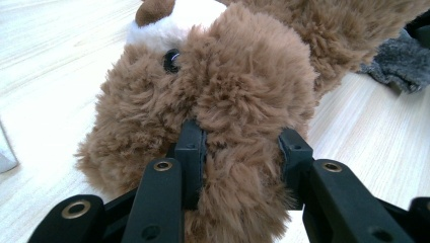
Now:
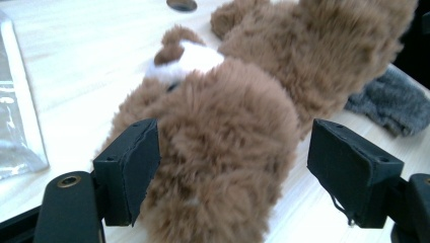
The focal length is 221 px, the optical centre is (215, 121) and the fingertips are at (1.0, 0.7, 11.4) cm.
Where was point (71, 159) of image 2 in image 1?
[48, 154]
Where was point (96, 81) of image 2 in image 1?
[64, 56]
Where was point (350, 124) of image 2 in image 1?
[353, 85]
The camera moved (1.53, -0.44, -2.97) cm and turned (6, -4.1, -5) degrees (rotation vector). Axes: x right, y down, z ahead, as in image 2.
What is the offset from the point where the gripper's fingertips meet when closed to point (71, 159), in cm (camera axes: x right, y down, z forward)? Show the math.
Match in image 1: (48, 154)
Lens distortion: small
With the camera's turn undone = (48, 154) rotated by (-6, 4.1, 5) degrees = (66, 162)
Disparity in x = 66 - 71 = -5 px, too small to triangulate
Depth ~ 19.0 cm
Right of the camera = (x - centre x) * depth / focal length = (71 - 215) * 19.0 / 221 = -12.4 cm
Down from the camera = (y - centre y) * depth / focal length = (159 - 121) * 19.0 / 221 = 3.3 cm
From the fingertips = (right, down, depth) - fingertips = (-12.4, 3.3, 19.0) - (1.0, 0.7, 11.4) = (-13.4, 2.6, 7.6) cm
Between the fingers? no
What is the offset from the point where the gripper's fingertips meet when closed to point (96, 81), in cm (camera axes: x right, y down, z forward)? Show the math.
Match in image 1: (64, 56)
Lens distortion: small
With the camera's turn undone = (64, 56) rotated by (-6, 4.1, 5) degrees = (94, 71)
Disparity in y = 71 - 81 = -10 px
Pixels from centre = 71 - 121 = -50 px
Depth = (focal length * move down - pixels from centre * move ahead) / disparity = (221 * (-0.44) - (-50) * (-2.97)) / (-10) = (-97.24 - 148.5) / (-10) = -245.74 / (-10) = 24.6 cm
Right of the camera = (x - centre x) * depth / focal length = (96 - 215) * 24.6 / 221 = -13.2 cm
Down from the camera = (y - centre y) * depth / focal length = (81 - 121) * 24.6 / 221 = -4.5 cm
From the fingertips = (right, down, depth) - fingertips = (-13.2, -4.5, 24.6) - (1.0, 0.7, 11.4) = (-14.2, -5.2, 13.2) cm
Between the fingers? no
